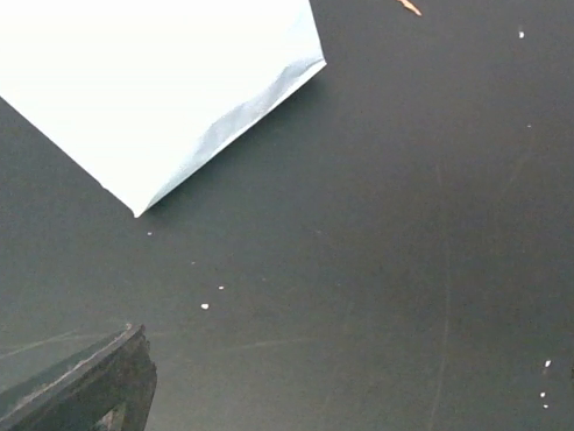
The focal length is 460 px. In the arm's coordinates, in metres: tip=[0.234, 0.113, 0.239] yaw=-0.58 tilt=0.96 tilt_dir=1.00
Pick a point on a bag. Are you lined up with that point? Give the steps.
Bag: at (158, 42)
Where the gripper would land if lowered straight down: (365, 414)
Error right in the image ≈ -0.135 m
Error up in the image ≈ 0.215 m
Image right, in the arm's axes = (cos(yaw), sin(yaw)) = (cos(-0.58), sin(-0.58)) = (0.836, -0.548)
Image up, in the arm's axes = (-sin(yaw), cos(yaw)) = (0.548, 0.836)
Move = error right * image right + error up * image up = -0.135 * (0.836, -0.548) + 0.215 * (0.548, 0.836) = (0.005, 0.254) m
New position = tip + move = (0.234, 0.113) + (0.005, 0.254) = (0.239, 0.367) m
Distance to move = sqrt(0.005^2 + 0.254^2) = 0.254 m
Lined up (within 0.02 m)? 0.254 >= 0.02, so no
